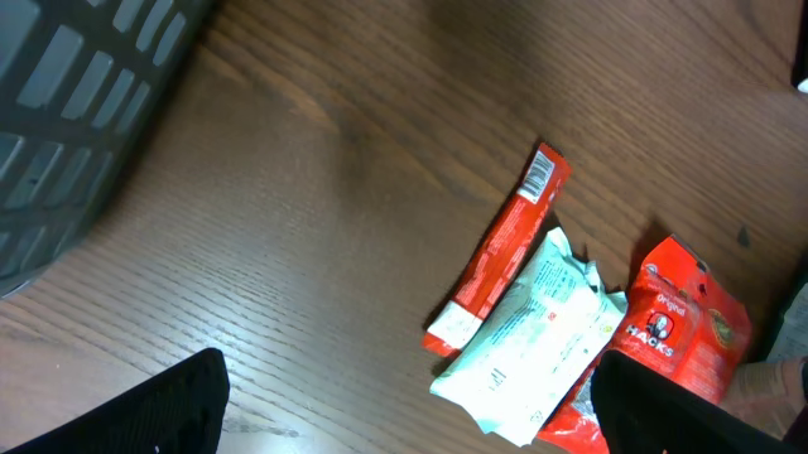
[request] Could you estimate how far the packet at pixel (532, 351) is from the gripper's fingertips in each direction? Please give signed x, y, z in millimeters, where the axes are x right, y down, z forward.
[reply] 80, 44, 164
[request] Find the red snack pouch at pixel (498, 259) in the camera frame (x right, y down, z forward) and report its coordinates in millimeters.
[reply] 59, 20, 268
